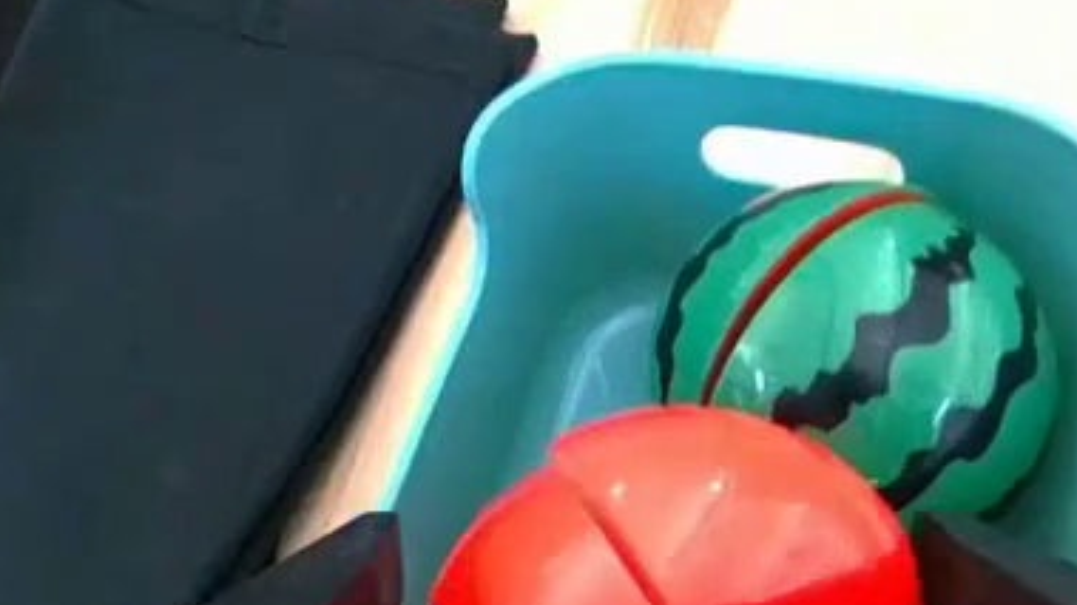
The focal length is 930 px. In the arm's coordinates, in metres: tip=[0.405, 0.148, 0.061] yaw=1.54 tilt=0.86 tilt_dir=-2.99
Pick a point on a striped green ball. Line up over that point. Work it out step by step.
Striped green ball: at (853, 325)
Going straight down, the gripper lands at: (652, 545)
Offset right in the image: about 0.027 m
Offset up in the image: about 0.031 m
Image right, in the arm's axes = (cos(yaw), sin(yaw)) = (cos(1.54), sin(1.54)) = (0.031, 1.000)
Image up, in the arm's axes = (-sin(yaw), cos(yaw)) = (-1.000, 0.031)
Move = offset right * image right + offset up * image up = 0.027 * (0.031, 1.000) + 0.031 * (-1.000, 0.031) = (-0.030, 0.028) m
New position = tip + move = (0.405, 0.148) + (-0.030, 0.028) = (0.375, 0.176) m
Length of the move = sqrt((-0.030)^2 + 0.028^2) = 0.041 m
Lined up to begin with (within 0.02 m)? 0.041 >= 0.02, so no
